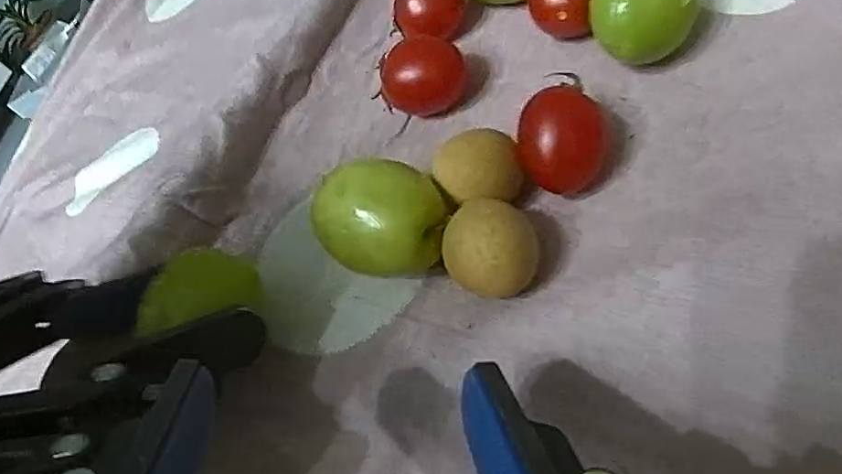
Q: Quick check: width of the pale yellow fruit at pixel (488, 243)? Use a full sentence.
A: The width of the pale yellow fruit at pixel (488, 243) is 2.6 cm.
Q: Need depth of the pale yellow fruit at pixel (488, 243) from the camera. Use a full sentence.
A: The camera's distance to the pale yellow fruit at pixel (488, 243) comes out to 14.0 cm.
